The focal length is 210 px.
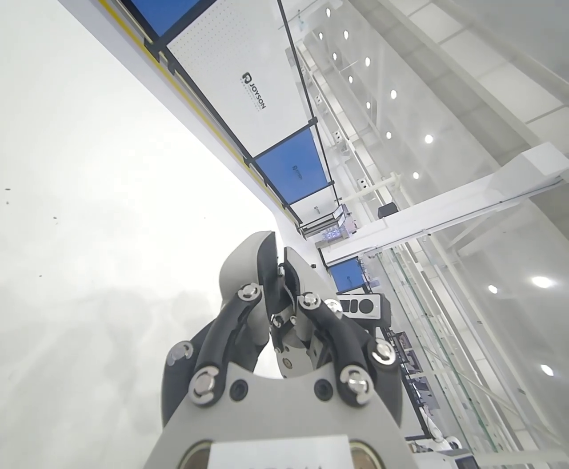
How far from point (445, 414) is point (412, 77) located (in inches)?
261.97

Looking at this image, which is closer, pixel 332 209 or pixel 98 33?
pixel 98 33

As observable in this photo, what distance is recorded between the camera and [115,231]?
0.201 metres

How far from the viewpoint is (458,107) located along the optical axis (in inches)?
127.34

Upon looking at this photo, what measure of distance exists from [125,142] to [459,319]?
19.070 ft

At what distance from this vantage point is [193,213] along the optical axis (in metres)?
0.328

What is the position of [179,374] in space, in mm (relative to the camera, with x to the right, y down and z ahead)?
(-35, 43, 68)

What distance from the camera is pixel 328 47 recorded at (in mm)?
4939

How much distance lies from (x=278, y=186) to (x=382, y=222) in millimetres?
2016

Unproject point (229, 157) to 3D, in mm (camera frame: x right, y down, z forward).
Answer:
(-605, -1040, 2296)

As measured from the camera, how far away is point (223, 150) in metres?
2.221

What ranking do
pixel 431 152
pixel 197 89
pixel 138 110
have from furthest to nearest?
1. pixel 431 152
2. pixel 197 89
3. pixel 138 110

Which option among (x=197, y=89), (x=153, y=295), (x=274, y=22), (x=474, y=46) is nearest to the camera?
(x=153, y=295)

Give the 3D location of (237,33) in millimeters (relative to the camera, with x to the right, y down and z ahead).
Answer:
(-356, -1723, 1583)

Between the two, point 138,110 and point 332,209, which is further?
point 332,209

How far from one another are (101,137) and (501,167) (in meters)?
4.482

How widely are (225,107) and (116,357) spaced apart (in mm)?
2460

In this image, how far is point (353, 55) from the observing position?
15.360 ft

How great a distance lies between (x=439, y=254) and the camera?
431.1 centimetres

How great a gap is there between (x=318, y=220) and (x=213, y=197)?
12.070 feet

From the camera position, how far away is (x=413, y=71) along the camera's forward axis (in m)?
3.596

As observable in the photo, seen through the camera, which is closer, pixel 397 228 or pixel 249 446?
pixel 249 446

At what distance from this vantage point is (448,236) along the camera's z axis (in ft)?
13.541
